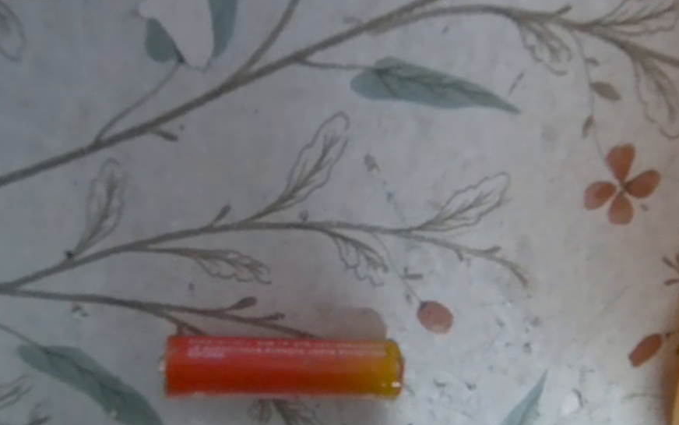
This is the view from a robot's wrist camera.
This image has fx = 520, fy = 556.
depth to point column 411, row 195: 0.10 metres.
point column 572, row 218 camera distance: 0.10 metres.
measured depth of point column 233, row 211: 0.09 metres.
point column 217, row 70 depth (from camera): 0.08 metres.
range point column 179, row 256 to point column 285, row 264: 0.02 metres.
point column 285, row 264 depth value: 0.09 metres.
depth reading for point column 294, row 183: 0.09 metres.
